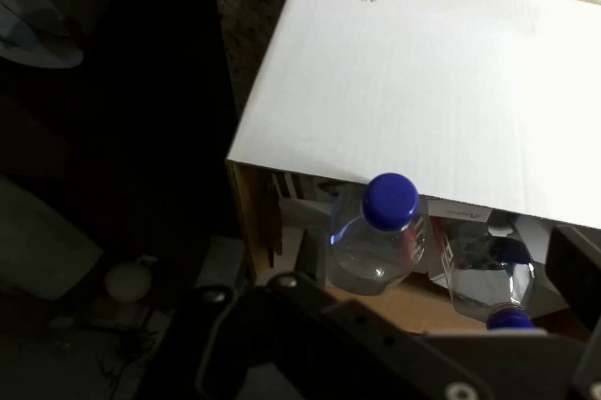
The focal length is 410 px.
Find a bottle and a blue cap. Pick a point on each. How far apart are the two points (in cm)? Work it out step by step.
Bottle: pixel (487, 262), depth: about 31.9 cm
Blue cap: pixel (390, 201), depth: about 21.6 cm
Gap in the image plane: about 9.5 cm
Depth gap = 31.9 - 21.6 = 10.3 cm
Total distance = sqrt(gap in the image plane^2 + depth gap^2) = sqrt(9.5^2 + 10.3^2) = 14.0 cm
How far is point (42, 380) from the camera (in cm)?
296.5
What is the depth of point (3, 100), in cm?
146.4
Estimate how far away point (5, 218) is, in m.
1.877
